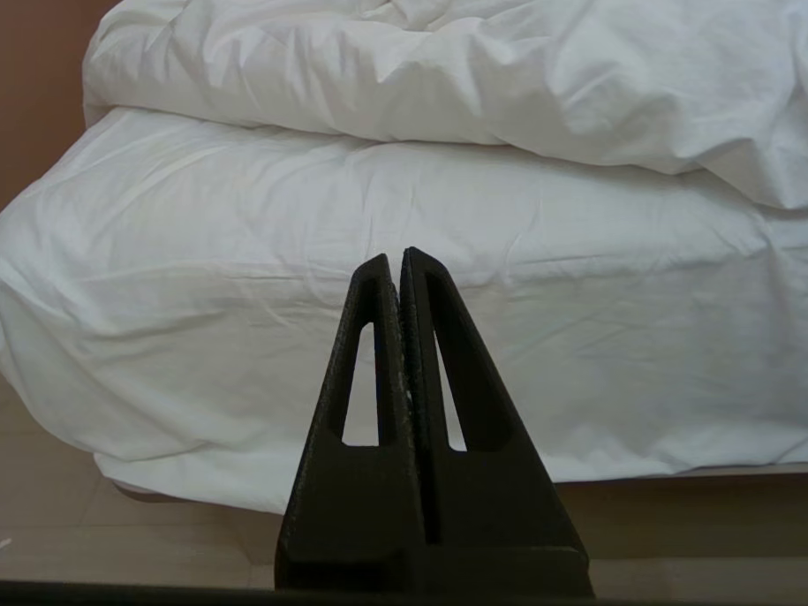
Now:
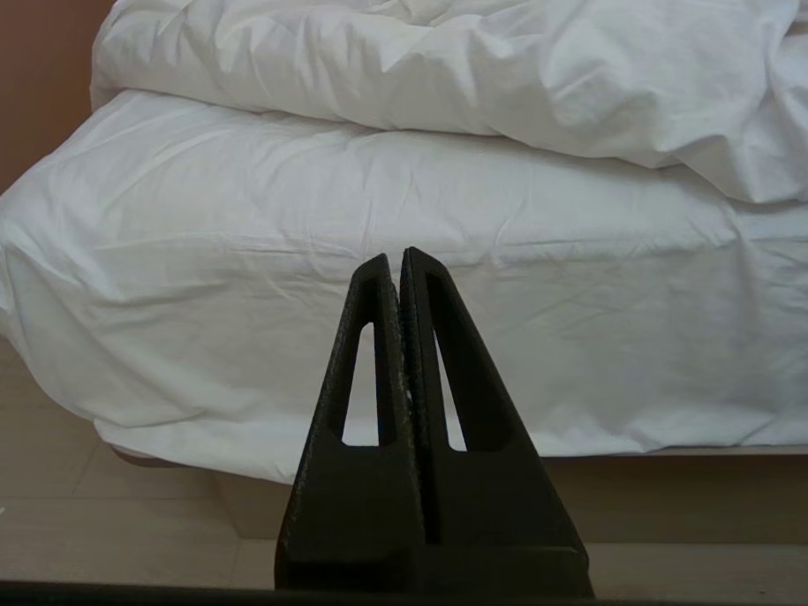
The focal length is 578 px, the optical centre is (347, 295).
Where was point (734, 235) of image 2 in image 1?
[764, 244]
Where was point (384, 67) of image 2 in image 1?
[380, 77]
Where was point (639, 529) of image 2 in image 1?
[666, 544]
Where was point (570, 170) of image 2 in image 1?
[582, 180]
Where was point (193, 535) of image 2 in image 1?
[203, 563]
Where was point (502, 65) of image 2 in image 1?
[506, 71]
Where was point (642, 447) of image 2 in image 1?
[670, 468]
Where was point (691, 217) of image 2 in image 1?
[717, 226]
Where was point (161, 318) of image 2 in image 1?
[156, 349]
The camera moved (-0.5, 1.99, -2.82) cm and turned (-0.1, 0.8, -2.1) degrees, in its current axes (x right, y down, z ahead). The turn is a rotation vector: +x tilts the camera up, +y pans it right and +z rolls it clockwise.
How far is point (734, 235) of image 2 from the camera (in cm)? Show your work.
Match in image 1: (764, 244)
Lens distortion: small
Without the rotation = (764, 244) rotated by (0.1, -0.8, 2.1) degrees = (753, 259)
Disparity in y = 259 - 235 = 24 px
Pixels from centre = 259 - 295 = -36 px
Depth = (focal length * move down - pixels from centre * move ahead) / disparity = (578 * 1.99 - (-36) * (-2.82)) / 24 = (1150.22 - 101.52) / 24 = 1048.7 / 24 = 43.7 cm
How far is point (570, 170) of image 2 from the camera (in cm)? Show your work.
Match in image 1: (582, 180)
Lens distortion: small
Without the rotation = (582, 180) rotated by (0.1, -0.8, 2.1) degrees = (577, 188)
Disparity in y = 188 - 170 = 18 px
Pixels from centre = 188 - 295 = -107 px
Depth = (focal length * move down - pixels from centre * move ahead) / disparity = (578 * 1.99 - (-107) * (-2.82)) / 18 = (1150.22 - 301.74) / 18 = 848.48 / 18 = 47.1 cm
